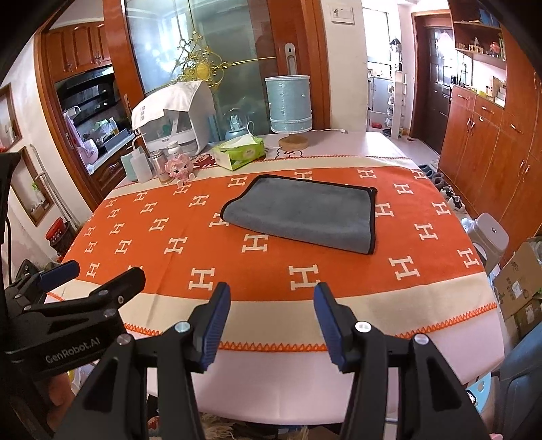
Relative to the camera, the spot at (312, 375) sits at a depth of 215 mm.
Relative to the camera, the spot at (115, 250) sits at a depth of 421 mm.
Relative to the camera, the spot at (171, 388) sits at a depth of 50 mm.
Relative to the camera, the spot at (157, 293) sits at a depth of 326 mm.
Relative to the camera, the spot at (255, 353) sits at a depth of 245 mm.
